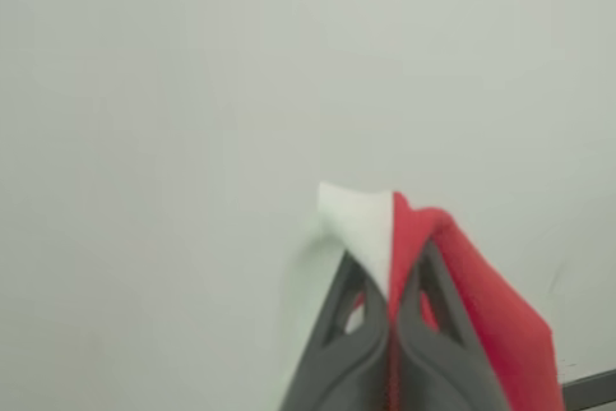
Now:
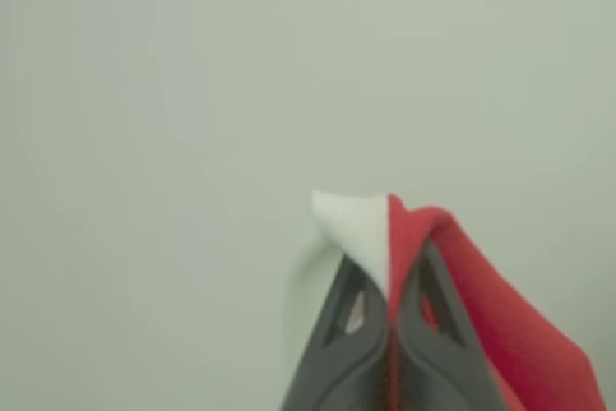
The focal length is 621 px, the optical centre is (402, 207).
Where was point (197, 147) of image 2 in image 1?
out of view
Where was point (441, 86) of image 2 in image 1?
out of view
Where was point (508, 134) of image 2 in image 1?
out of view
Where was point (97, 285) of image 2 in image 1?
out of view
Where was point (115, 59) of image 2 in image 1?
out of view
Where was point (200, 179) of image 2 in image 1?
out of view
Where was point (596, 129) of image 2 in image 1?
out of view
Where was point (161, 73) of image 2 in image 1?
out of view
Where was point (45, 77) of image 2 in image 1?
out of view
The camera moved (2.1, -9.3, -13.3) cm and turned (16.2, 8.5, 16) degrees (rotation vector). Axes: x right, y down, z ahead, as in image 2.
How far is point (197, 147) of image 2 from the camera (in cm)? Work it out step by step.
Match in image 1: out of view, so can't triangulate
Estimated depth ≈ 65.5 cm
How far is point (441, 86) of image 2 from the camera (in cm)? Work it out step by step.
Match in image 1: out of view, so can't triangulate
Estimated depth ≈ 76.1 cm
